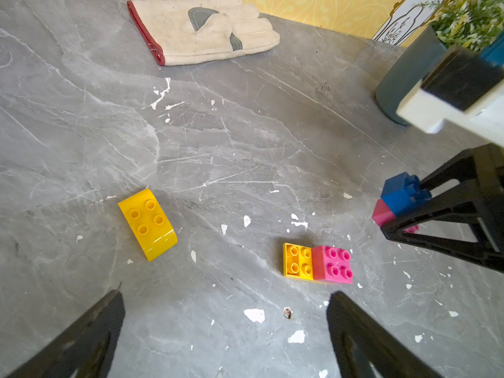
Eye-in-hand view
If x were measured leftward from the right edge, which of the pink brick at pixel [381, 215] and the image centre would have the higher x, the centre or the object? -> The centre.
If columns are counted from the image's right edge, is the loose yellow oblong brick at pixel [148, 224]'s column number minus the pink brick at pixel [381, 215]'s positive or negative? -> Positive.
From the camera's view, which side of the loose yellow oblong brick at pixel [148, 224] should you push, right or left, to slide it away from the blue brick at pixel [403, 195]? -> Right.
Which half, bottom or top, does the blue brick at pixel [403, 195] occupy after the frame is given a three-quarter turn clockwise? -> Top.
